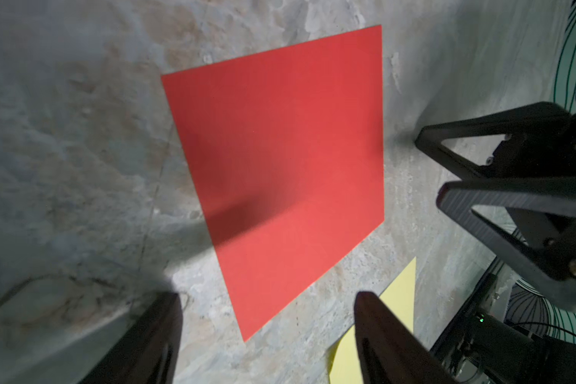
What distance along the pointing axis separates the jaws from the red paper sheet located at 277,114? 44 millimetres more.
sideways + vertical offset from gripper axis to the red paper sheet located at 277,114 You'd move 5 millimetres to the right and 54 millimetres up.
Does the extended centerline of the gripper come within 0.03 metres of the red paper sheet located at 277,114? nope
